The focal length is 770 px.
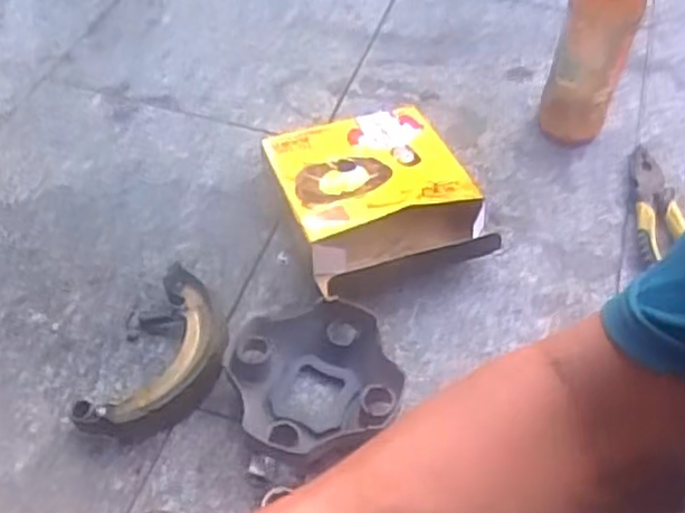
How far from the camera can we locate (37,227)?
69.3 centimetres

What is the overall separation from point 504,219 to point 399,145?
0.387ft

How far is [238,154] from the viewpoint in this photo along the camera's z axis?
73.3 centimetres

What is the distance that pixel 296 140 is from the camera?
67.9cm

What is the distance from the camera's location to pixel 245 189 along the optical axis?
27.79 inches

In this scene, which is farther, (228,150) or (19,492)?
(228,150)

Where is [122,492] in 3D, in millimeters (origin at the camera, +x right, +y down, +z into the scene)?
(-149, 160, 547)

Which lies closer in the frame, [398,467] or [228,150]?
[398,467]

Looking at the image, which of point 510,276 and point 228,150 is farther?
point 228,150

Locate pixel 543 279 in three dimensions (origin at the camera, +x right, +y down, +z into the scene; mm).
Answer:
(171, 20, 649)

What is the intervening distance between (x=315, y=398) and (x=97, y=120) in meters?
0.374

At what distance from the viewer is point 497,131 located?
737mm

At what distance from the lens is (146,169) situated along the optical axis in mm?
721

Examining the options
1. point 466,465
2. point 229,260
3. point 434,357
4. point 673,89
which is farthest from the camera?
point 673,89

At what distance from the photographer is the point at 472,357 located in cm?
60.5

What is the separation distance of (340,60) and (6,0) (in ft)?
1.332

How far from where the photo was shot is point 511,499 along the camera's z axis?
276mm

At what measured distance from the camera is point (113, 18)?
0.867m

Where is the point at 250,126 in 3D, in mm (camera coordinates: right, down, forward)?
(-88, -126, 751)

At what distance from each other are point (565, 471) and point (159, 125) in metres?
0.578

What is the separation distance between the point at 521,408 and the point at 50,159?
576mm

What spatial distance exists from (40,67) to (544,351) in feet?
2.258

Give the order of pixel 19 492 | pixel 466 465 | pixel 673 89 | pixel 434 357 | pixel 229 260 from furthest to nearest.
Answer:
pixel 673 89
pixel 229 260
pixel 434 357
pixel 19 492
pixel 466 465
